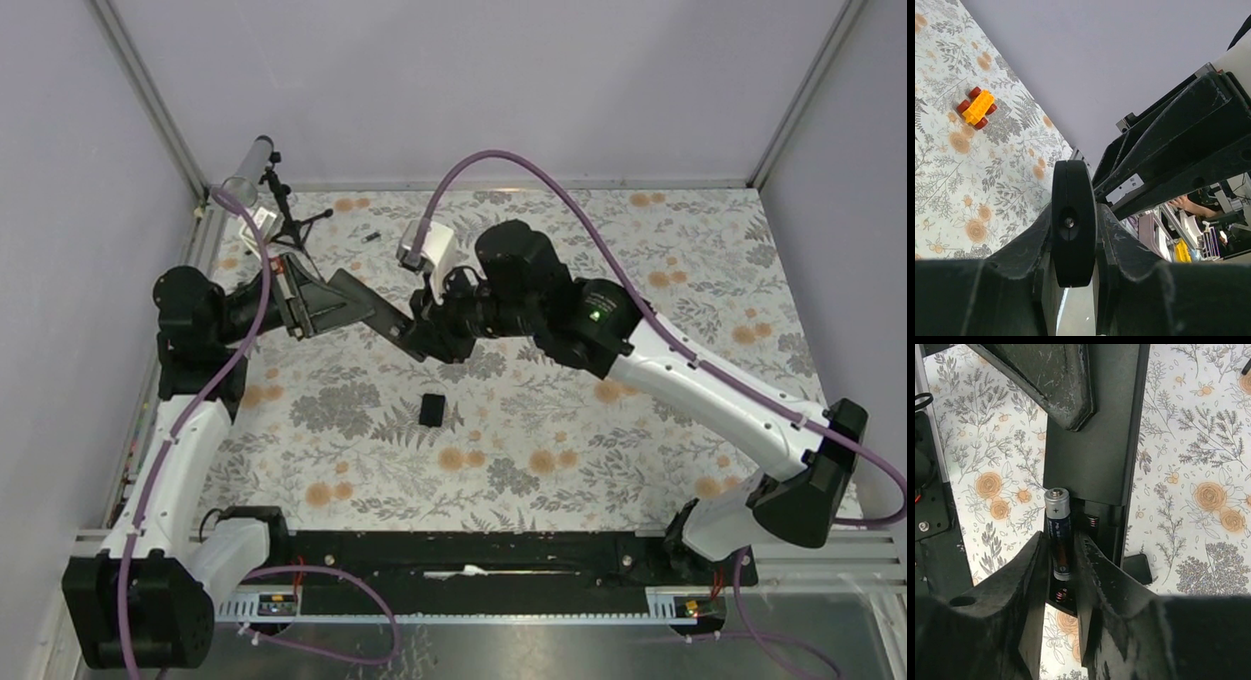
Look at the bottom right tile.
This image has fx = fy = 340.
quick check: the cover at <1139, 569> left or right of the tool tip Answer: right
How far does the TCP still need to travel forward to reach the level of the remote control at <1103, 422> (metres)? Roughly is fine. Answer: 0.02
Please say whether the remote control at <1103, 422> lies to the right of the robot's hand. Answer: yes
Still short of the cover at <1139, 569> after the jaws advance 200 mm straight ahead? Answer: no
